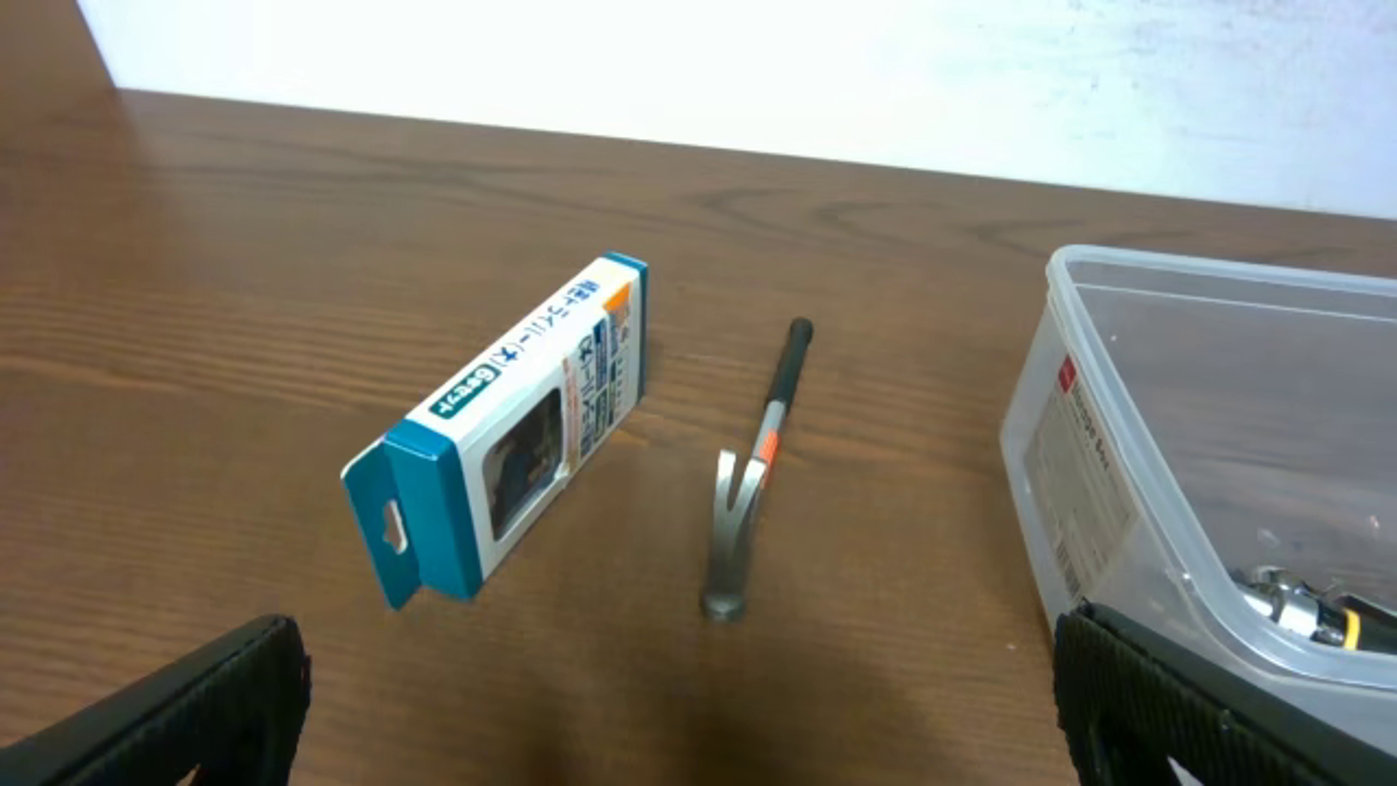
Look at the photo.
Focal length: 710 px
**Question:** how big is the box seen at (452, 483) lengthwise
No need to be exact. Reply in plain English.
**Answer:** 14 cm or so.

